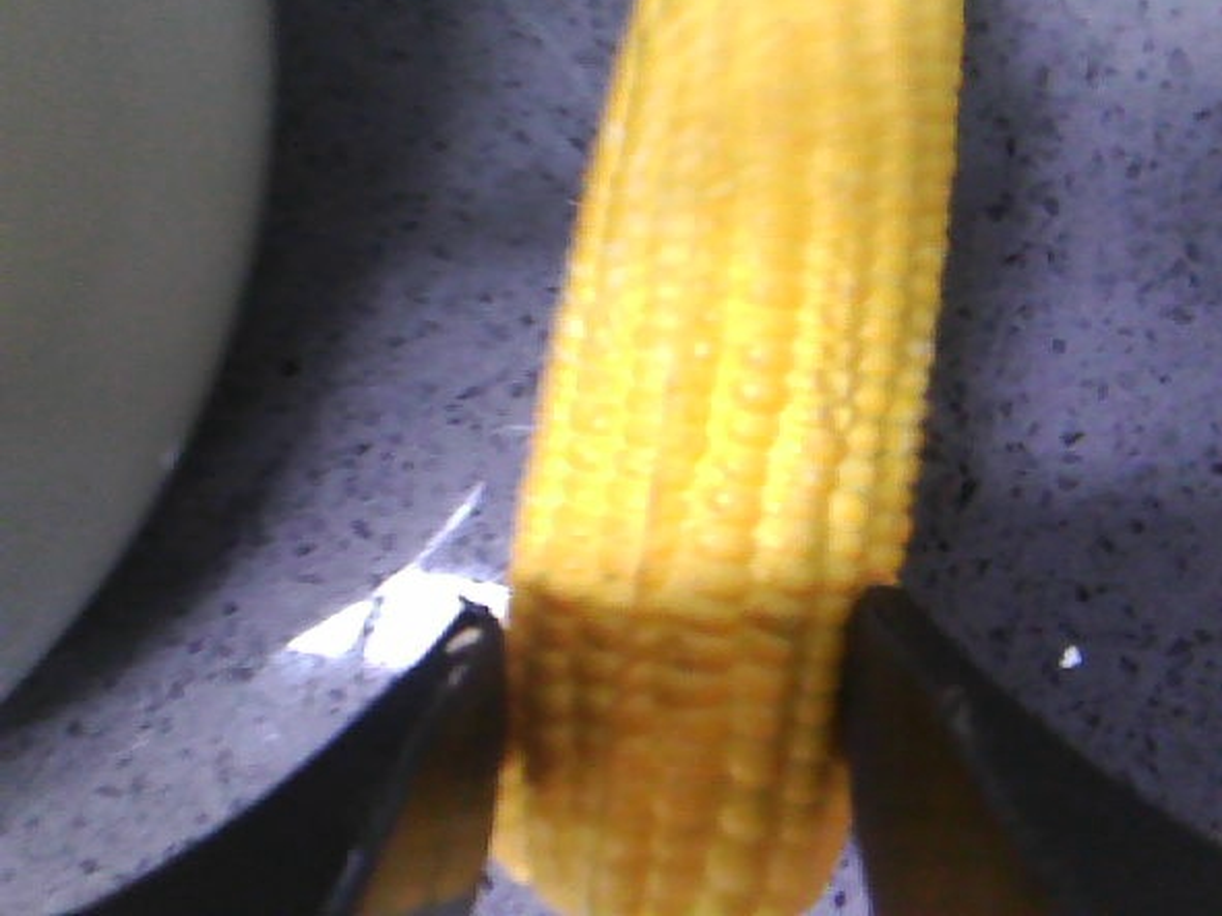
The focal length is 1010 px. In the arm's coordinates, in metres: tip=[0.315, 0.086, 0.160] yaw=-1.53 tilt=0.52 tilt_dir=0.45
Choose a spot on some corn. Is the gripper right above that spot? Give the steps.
Corn: at (718, 482)
Going straight down, the gripper lands at: (675, 673)
Gap right in the picture ≈ 0.006 m
Gap up in the picture ≈ 0.022 m
Picture right, in the arm's axes = (cos(yaw), sin(yaw)) = (cos(-1.53), sin(-1.53)) = (0.041, -0.999)
Picture up, in the arm's axes = (-sin(yaw), cos(yaw)) = (0.999, 0.041)
Move = gap right * picture right + gap up * picture up = 0.006 * (0.041, -0.999) + 0.022 * (0.999, 0.041) = (0.022, -0.005) m
Target = tip + move = (0.315, 0.086) + (0.022, -0.005) = (0.337, 0.081) m
Distance to move = sqrt(0.022^2 + (-0.005)^2) = 0.023 m
Lined up (within 0.02 m)? 0.023 >= 0.02, so no
